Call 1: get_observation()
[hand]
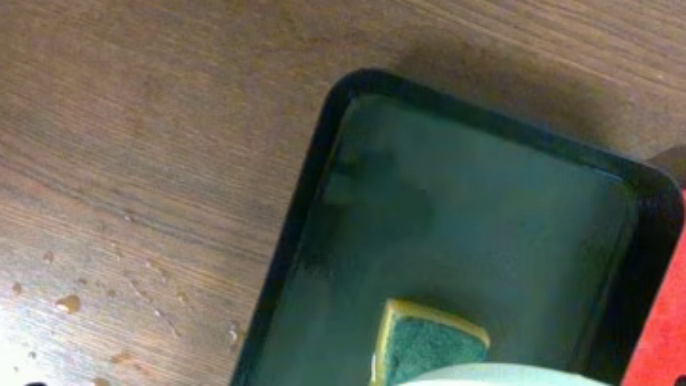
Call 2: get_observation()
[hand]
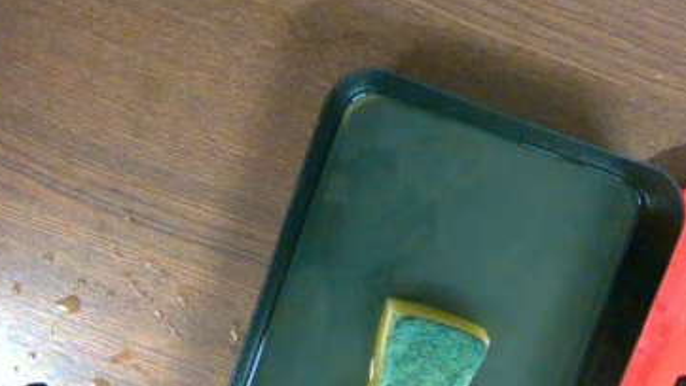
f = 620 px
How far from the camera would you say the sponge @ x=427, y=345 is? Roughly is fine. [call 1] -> ~32 cm.
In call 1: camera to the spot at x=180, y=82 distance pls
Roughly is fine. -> ~35 cm.
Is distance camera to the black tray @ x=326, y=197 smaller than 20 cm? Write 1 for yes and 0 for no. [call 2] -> 0
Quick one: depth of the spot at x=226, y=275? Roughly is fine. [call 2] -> ~35 cm.
